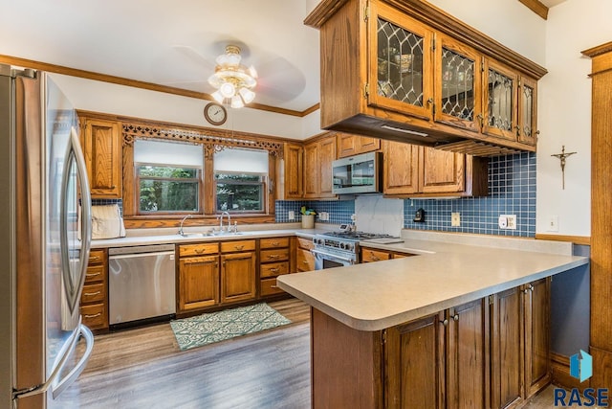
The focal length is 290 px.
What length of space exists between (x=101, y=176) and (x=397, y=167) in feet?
10.8

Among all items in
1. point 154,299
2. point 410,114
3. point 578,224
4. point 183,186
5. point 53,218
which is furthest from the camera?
point 183,186

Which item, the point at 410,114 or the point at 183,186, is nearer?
the point at 410,114

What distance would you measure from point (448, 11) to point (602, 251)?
190 centimetres

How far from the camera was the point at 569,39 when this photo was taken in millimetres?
2172

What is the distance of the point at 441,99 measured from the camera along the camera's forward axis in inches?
64.4

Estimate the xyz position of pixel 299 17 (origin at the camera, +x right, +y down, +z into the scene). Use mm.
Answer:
(-51, -1515, 2371)

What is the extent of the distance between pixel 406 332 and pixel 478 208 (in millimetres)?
1900

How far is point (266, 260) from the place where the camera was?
4.00m

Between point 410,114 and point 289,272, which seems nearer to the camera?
point 410,114

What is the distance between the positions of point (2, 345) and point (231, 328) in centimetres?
234

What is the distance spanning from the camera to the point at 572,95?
214 centimetres

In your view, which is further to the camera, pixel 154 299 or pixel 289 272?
pixel 289 272

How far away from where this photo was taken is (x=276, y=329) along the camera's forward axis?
10.2 ft

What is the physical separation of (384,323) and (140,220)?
360cm

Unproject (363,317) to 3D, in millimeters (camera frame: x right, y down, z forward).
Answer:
(200, 390, 1008)

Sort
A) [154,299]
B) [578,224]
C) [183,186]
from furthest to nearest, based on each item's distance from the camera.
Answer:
[183,186], [154,299], [578,224]

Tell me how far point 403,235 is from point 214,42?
2.74m

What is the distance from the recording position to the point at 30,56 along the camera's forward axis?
2930mm

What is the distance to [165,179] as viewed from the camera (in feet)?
12.9

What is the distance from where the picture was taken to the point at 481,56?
1845 millimetres

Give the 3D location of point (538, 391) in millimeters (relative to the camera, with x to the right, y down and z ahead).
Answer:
(1589, 1272, 1991)

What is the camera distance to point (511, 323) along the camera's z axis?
169cm
